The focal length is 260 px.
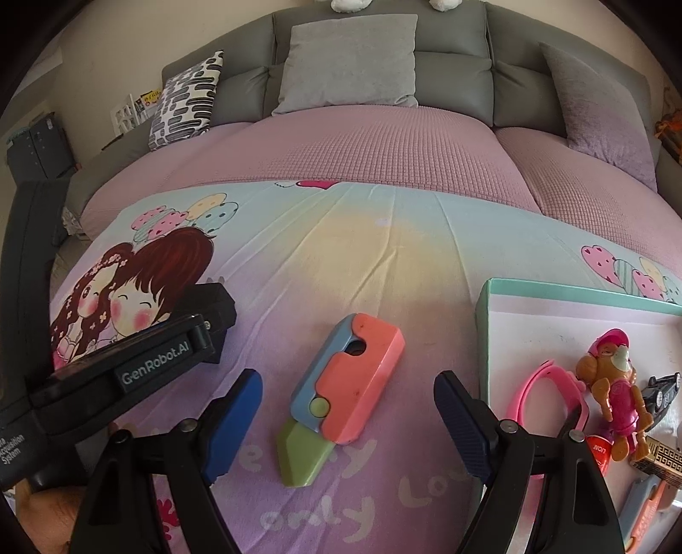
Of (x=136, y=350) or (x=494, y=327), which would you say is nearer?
(x=136, y=350)

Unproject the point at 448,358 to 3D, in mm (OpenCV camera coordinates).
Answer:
(60, 33, 143)

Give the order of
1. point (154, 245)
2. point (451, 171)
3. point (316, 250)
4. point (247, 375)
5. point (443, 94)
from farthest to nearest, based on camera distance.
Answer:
point (443, 94)
point (451, 171)
point (154, 245)
point (316, 250)
point (247, 375)

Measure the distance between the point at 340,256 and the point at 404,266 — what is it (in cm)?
4.9

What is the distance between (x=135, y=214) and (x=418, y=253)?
0.460 m

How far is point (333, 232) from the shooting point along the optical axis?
0.712ft

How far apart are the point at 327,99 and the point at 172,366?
2.344 ft

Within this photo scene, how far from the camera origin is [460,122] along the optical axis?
46.7cm

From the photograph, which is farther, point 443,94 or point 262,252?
point 443,94

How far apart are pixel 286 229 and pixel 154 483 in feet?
0.764

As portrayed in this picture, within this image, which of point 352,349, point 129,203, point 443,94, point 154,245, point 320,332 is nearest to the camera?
point 352,349

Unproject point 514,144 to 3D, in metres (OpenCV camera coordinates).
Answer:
(0.409, -0.380, 0.452)

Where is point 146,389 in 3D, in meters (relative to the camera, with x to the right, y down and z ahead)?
(-0.067, 0.030, 0.066)

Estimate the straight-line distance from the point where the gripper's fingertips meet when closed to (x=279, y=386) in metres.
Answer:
0.046

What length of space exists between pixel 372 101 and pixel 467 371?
66.8 centimetres

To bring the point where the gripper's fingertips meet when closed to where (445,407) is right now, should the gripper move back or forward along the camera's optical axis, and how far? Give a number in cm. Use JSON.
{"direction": "back", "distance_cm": 3.2}

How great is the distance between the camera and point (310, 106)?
0.556 meters

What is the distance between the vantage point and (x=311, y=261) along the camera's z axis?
20.0 cm

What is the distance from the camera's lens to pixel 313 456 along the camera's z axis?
4.41 inches

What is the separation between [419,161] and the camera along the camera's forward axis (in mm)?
315

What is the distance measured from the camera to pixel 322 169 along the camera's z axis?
1.075 ft

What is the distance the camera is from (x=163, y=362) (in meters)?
0.076

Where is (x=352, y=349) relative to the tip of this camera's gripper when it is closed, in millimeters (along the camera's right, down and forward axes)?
(2, -10, 11)

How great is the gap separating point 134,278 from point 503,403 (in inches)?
13.52

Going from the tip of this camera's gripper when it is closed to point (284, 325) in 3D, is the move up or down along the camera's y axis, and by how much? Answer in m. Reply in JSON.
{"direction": "up", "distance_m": 0.020}

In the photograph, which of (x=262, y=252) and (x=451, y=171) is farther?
(x=451, y=171)

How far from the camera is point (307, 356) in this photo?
0.155 meters
